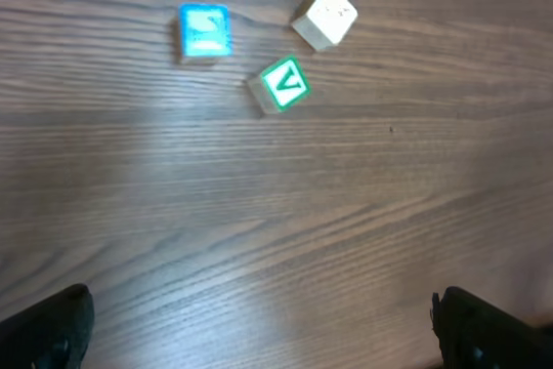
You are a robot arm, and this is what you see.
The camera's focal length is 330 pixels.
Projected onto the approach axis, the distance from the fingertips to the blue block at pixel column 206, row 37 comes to 6 inches.
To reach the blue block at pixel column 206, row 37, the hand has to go left.
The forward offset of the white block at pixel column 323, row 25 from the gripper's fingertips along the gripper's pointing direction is 7 inches.
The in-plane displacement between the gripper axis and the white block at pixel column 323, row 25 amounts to 2 inches to the right and 3 inches up.
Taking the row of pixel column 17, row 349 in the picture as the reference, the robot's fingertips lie above it.
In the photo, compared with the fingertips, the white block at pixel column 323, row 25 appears higher.
